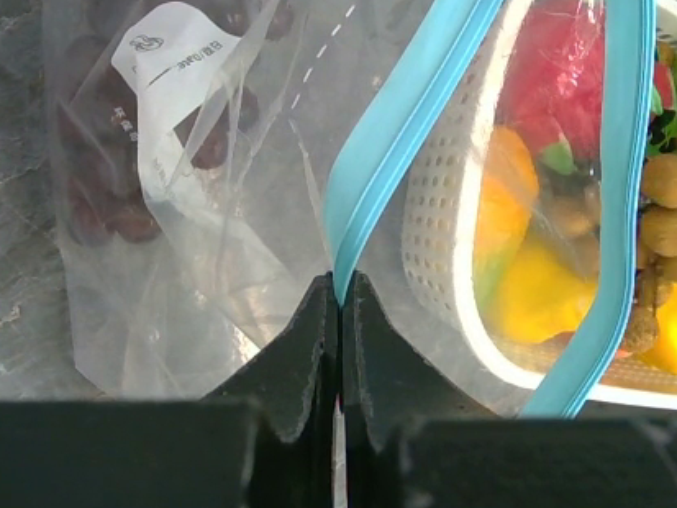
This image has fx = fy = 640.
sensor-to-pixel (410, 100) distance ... 5.0 in.
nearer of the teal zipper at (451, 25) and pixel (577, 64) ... The teal zipper at (451, 25).
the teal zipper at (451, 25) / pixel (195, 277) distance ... 8.6 in.
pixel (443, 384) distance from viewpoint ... 3.5 in.
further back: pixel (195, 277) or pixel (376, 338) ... Pixel (195, 277).
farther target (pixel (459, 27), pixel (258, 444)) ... Pixel (459, 27).
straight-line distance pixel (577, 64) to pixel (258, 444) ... 13.9 in.
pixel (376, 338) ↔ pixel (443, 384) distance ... 0.8 in.
